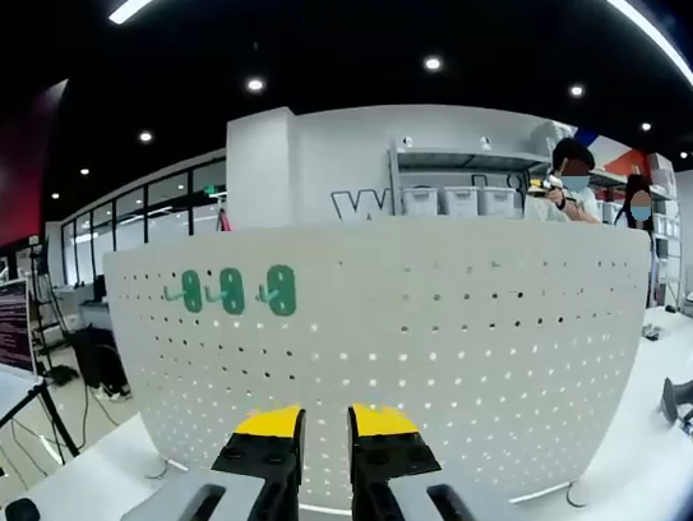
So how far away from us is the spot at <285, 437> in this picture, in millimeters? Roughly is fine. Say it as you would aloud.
seventy-three millimetres
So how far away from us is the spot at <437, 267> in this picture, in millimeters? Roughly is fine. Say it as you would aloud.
two hundred six millimetres
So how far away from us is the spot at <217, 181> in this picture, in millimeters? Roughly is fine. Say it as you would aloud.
three thousand two hundred seventy-nine millimetres
